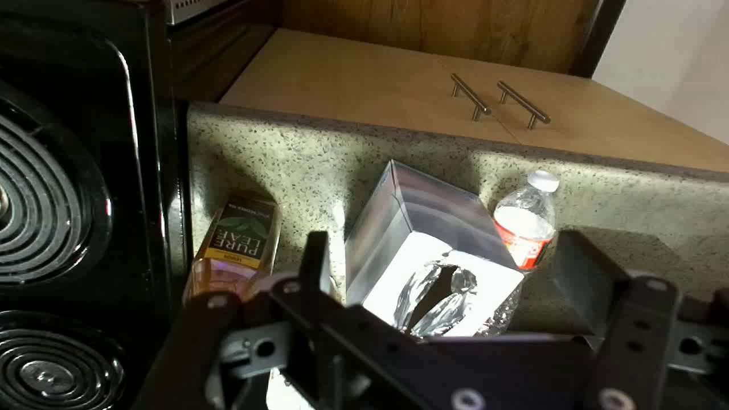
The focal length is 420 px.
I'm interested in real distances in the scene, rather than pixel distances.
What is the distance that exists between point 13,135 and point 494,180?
441 millimetres

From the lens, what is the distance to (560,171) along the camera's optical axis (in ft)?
1.49

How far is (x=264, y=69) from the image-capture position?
686 millimetres

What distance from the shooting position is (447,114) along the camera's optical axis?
64.5 centimetres

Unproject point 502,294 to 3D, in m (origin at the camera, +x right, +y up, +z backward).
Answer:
(0.114, -0.075, -0.355)

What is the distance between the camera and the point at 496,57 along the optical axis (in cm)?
121.8

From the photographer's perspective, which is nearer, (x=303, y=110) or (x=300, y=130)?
(x=300, y=130)

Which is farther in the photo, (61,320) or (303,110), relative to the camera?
(303,110)

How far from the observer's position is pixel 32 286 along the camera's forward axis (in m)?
0.41

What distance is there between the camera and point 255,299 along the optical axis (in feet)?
0.39

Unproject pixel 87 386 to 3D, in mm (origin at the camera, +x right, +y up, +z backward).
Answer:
(-321, -208, -480)

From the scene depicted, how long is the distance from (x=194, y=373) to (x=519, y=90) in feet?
3.06

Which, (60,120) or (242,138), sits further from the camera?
(242,138)

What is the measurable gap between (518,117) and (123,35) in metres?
0.57

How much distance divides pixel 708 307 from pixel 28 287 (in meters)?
0.52

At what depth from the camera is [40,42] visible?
0.31 m

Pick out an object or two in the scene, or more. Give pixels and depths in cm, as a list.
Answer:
- bottle (524, 228): 42.0 cm
- box (436, 213): 35.9 cm

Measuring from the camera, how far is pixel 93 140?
1.137 feet
